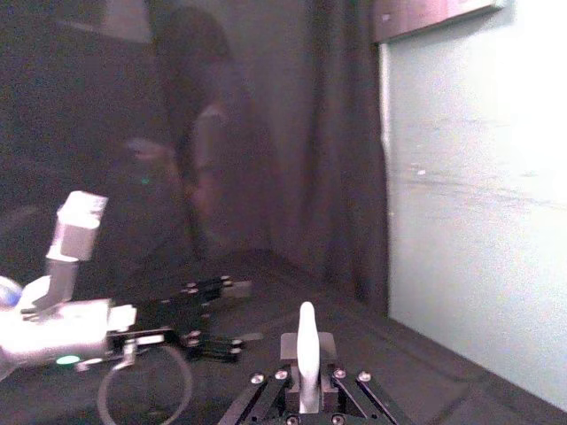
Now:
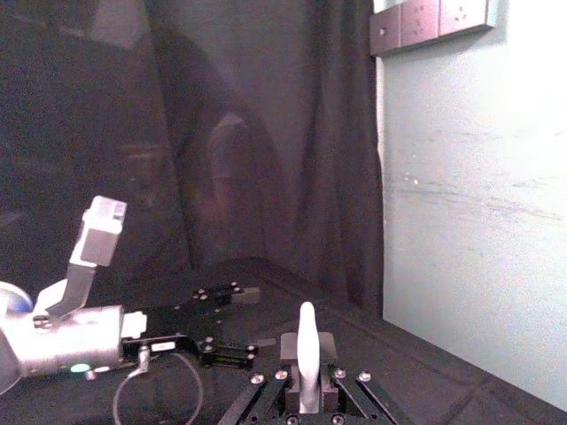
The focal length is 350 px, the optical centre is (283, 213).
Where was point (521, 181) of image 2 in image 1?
[529, 171]
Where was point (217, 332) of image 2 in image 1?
[205, 326]
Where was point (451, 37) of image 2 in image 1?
[457, 20]
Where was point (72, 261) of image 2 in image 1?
[51, 256]
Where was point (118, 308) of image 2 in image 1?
[105, 302]
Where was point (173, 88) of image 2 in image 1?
[172, 81]
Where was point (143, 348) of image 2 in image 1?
[130, 341]
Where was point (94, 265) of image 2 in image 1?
[75, 259]
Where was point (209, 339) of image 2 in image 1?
[195, 333]
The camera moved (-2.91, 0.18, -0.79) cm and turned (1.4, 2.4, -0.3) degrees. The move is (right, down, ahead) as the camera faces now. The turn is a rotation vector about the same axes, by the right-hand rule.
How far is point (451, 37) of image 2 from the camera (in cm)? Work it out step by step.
In image 1: (457, 20)
Lens distortion: small
Corrected for the turn = (457, 20) rotated by (-1.4, -2.4, 0.3) degrees = (438, 35)
Parallax in x = 438 − 451 = -13 px
Pixels from centre = 438 − 283 = 155 px
Depth = (focal length × move right − pixels from centre × move ahead) / parallax = (350 × (-2.91) − 155 × (-0.79)) / (-13) = (-1018.5 − (-122.45)) / (-13) = -896.05 / (-13) = 68.9 cm
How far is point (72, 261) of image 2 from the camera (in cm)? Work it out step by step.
In image 1: (51, 256)
Lens distortion: small
Corrected for the turn = (51, 256) rotated by (-1.4, -2.4, 0.3) degrees = (28, 265)
Parallax in x = 28 − 72 = -44 px
Pixels from centre = 28 − 283 = -255 px
Depth = (focal length × move right − pixels from centre × move ahead) / parallax = (350 × (-2.91) − (-255) × (-0.79)) / (-44) = (-1018.5 − 201.45) / (-44) = -1219.95 / (-44) = 27.7 cm
